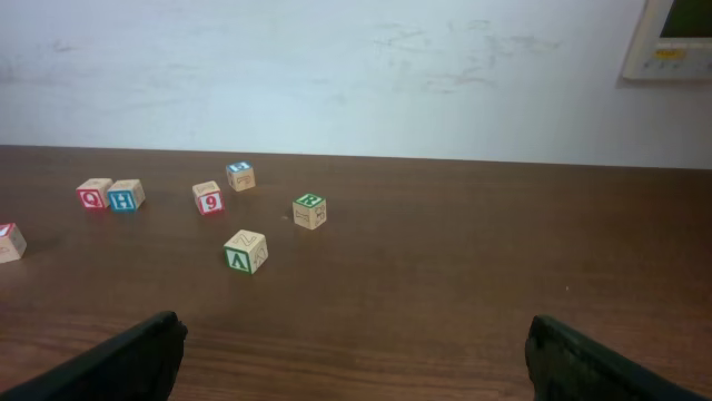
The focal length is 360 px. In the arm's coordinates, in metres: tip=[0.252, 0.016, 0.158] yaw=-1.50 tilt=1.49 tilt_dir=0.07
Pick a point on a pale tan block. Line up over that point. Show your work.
Pale tan block: pixel (246, 246)
Going straight down, the gripper lands: below the image
Gap right in the image ≈ -0.107 m
Gap up in the image ≈ 0.223 m
Image right, in the arm's axes = (cos(yaw), sin(yaw)) = (cos(-1.50), sin(-1.50)) = (0.071, -0.997)
Image up, in the arm's axes = (-sin(yaw), cos(yaw)) = (0.997, 0.071)
Move = gap right · image right + gap up · image up = -0.107 · (0.071, -0.997) + 0.223 · (0.997, 0.071) = (0.215, 0.123) m
Target = tip + move = (0.252, 0.016) + (0.215, 0.123) = (0.467, 0.139) m
Distance to move = √(0.215² + 0.123²) = 0.248 m
Already lined up (within 0.02 m)? 0.248 ≥ 0.02, so no
